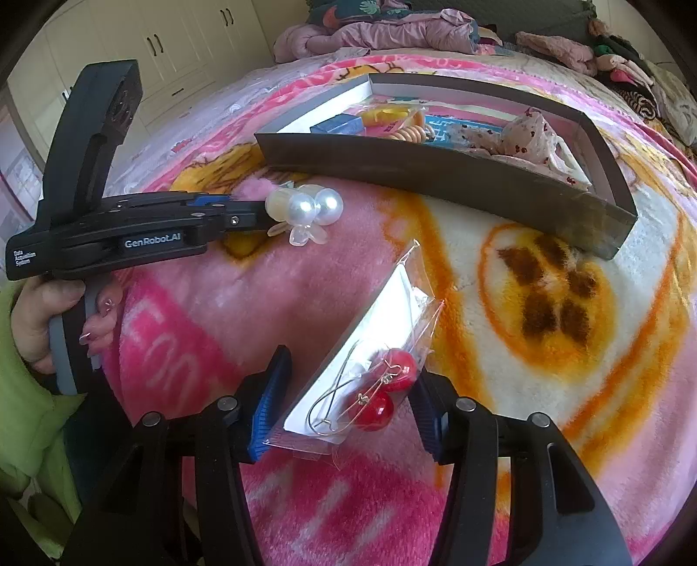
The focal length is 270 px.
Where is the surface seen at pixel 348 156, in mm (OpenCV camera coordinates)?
(2, -92, 174)

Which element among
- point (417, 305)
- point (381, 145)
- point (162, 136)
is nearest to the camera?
point (417, 305)

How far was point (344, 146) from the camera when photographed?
0.551ft

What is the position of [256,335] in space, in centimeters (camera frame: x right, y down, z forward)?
(-4.9, 2.6, 14.0)

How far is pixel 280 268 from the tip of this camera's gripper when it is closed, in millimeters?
70

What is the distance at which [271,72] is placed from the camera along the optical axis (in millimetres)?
891

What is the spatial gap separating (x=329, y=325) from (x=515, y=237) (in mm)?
116

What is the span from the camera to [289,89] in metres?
0.45

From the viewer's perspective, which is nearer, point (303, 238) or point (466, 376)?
point (466, 376)

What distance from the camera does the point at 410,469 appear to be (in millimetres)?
89

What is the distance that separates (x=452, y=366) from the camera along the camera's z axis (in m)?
0.11

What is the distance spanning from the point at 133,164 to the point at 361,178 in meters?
0.76

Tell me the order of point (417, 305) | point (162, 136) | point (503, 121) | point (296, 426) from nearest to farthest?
point (296, 426)
point (417, 305)
point (503, 121)
point (162, 136)

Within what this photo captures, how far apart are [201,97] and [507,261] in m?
2.58

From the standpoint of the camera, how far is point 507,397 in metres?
0.10

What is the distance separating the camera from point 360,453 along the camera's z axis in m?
0.10

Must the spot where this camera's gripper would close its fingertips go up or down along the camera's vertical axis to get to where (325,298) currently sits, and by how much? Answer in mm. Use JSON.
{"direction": "up", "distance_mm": 30}

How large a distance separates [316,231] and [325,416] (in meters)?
0.10

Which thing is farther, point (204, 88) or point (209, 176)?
point (204, 88)

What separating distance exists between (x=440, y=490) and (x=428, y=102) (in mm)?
382

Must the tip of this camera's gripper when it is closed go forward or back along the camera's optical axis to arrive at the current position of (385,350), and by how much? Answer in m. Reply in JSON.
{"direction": "back", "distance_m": 0.030}

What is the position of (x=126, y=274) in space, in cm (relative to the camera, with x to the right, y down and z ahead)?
(-19.5, -1.1, 17.9)

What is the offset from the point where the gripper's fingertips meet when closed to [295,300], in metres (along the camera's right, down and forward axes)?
(-0.029, -0.029, 0.016)

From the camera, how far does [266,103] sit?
1.275 feet

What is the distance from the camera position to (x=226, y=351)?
13.9 cm

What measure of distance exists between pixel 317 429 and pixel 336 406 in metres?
0.01

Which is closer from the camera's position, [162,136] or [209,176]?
[209,176]
